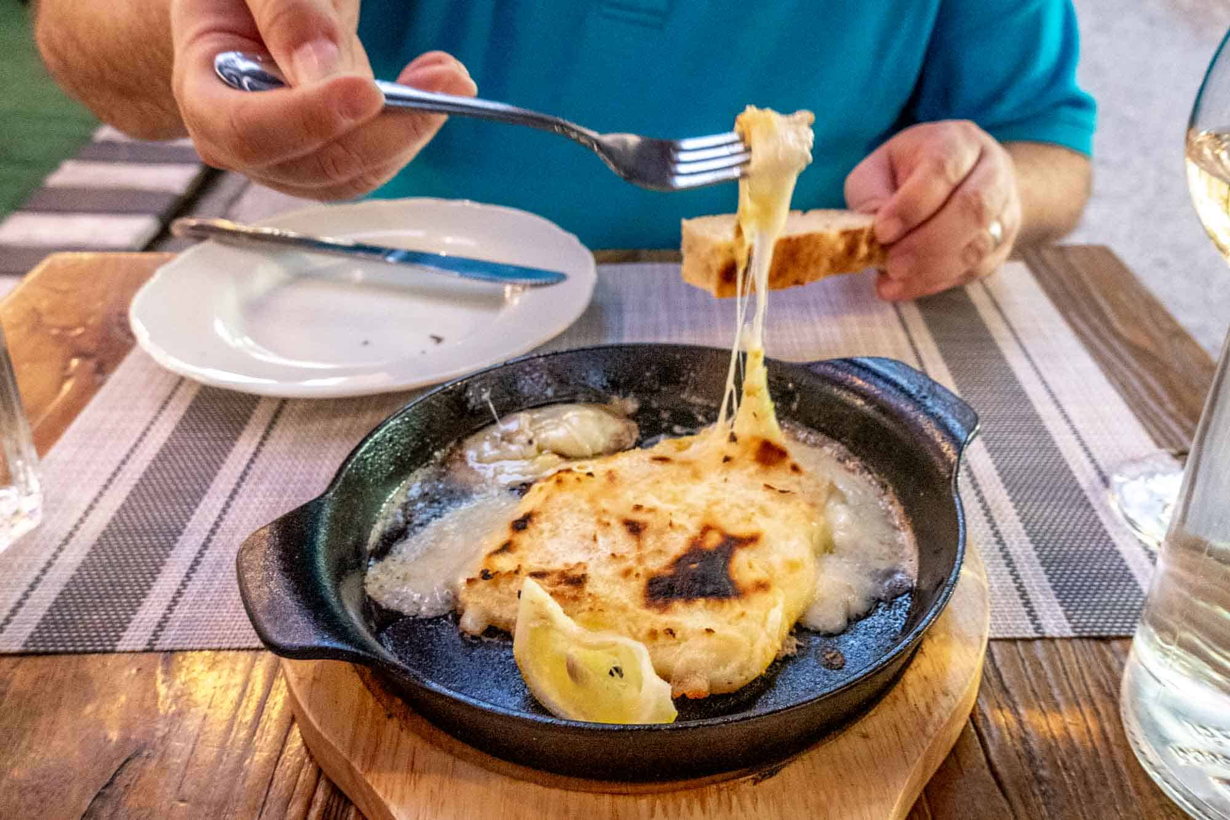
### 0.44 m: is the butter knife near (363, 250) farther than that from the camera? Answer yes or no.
Yes.

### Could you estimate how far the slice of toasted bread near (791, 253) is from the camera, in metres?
Approx. 0.584 m.

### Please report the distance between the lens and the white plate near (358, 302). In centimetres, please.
Approx. 59.3 cm.

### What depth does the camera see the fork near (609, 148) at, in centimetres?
Approx. 43.6 cm.

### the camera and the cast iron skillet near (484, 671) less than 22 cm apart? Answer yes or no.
No.

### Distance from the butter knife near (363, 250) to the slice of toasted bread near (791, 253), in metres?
Approx. 0.189 m.

